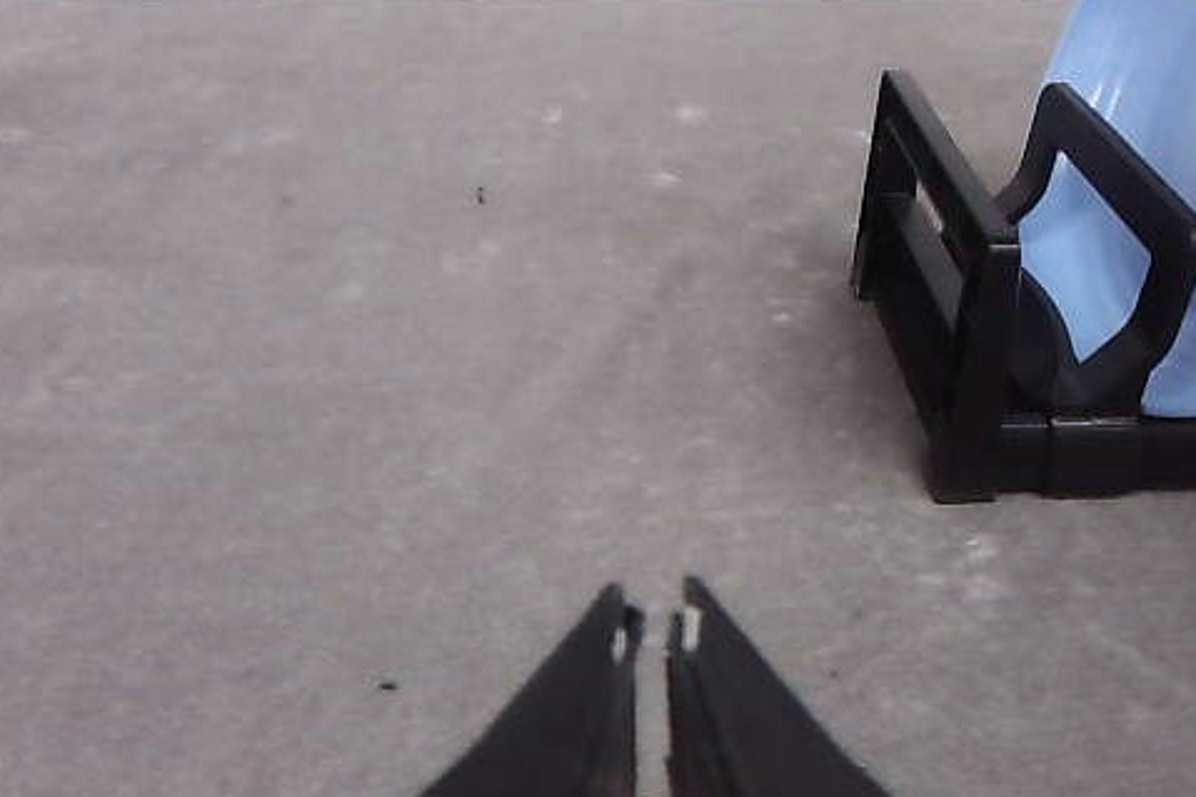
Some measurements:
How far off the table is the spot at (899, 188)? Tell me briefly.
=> It's 0.043m up.
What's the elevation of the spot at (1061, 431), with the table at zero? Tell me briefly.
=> Its height is 0.020m.
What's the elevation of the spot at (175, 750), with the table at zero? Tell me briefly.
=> It's 0.000m up.
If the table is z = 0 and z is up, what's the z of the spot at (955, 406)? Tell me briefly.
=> Its height is 0.029m.
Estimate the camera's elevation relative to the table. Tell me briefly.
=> It's 0.206m up.
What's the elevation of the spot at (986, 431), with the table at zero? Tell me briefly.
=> It's 0.022m up.
